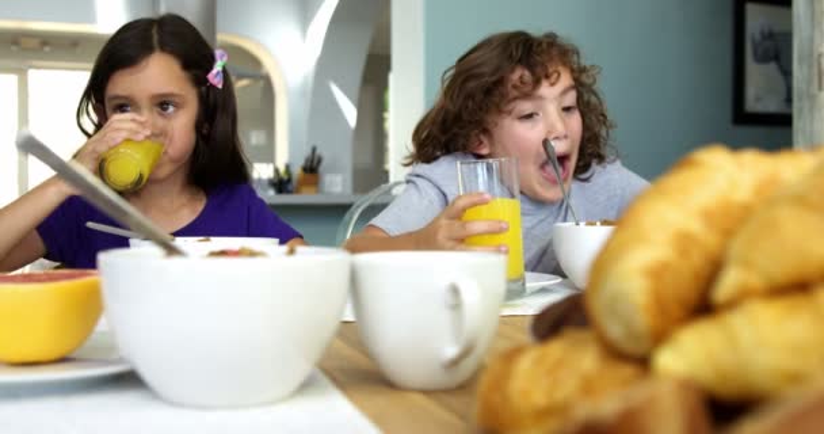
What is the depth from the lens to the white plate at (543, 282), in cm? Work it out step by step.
Edges: (525, 280), (562, 280)
Real size across the line of sight ≈ 5.0 cm
Size in pixels = 562 − 525 = 37 px
Focal length ≈ 770 px
Depth = focal length × real size / size in pixels = 770 × 5.0 / 37 = 104.1 cm
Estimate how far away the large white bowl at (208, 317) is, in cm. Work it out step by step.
Edges: (102, 294), (347, 298)
Real size across the line of sight ≈ 13.4 cm
Size in pixels = √((347 − 102)² + (298 − 294)²) = 245 px
Depth = focal length × real size / size in pixels = 770 × 13.4 / 245 = 42.1 cm
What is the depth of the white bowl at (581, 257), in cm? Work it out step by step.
Edges: (583, 221), (583, 288)
Real size across the line of sight ≈ 8.4 cm
Size in pixels = 288 − 221 = 67 px
Depth = focal length × real size / size in pixels = 770 × 8.4 / 67 = 96.5 cm
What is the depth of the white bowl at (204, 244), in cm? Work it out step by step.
Edges: (129, 243), (280, 243)
Real size across the line of sight ≈ 14.9 cm
Size in pixels = 280 − 129 = 151 px
Depth = focal length × real size / size in pixels = 770 × 14.9 / 151 = 76.0 cm
